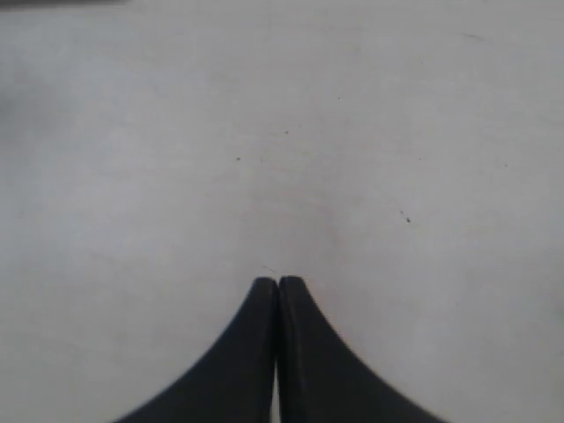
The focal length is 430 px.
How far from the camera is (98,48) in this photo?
0.847 feet

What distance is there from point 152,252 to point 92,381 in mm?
82

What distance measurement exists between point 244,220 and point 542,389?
0.164 meters

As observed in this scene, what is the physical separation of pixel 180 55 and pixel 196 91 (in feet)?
0.075

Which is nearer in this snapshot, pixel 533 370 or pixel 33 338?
pixel 533 370

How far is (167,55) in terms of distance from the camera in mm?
249

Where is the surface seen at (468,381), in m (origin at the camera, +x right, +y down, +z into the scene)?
(0.090, 0.090, 0.210)

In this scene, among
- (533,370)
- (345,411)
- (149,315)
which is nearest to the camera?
(345,411)

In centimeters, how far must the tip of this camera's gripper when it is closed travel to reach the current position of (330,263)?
10.9

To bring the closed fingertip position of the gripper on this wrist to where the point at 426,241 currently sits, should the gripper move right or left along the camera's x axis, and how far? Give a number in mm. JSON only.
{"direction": "right", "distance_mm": 72}

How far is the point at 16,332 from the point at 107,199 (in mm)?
99

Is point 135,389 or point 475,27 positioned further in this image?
point 135,389

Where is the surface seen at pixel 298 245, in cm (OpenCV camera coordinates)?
(0.9, 2.8, 22.9)

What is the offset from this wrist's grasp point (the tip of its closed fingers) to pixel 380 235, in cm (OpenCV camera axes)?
(5.1, -1.0, 10.0)

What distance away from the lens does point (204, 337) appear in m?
0.238

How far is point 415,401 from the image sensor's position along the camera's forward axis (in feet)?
0.705

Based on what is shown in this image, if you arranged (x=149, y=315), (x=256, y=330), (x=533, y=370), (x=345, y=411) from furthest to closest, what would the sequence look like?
(x=149, y=315) > (x=533, y=370) > (x=256, y=330) > (x=345, y=411)

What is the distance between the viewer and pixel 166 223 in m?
0.245

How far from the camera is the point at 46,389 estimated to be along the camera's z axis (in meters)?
0.257

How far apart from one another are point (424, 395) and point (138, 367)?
15.3 cm

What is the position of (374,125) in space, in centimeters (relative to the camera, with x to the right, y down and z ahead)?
(4.8, -3.5, 22.3)

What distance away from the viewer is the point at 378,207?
221 mm

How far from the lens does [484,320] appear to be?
0.209 m

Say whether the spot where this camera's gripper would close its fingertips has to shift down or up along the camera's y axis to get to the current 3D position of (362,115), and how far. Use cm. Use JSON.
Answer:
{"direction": "up", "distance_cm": 7.2}

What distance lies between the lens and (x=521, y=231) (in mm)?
207

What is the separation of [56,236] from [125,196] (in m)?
0.050

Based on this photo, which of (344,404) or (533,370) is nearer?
(344,404)
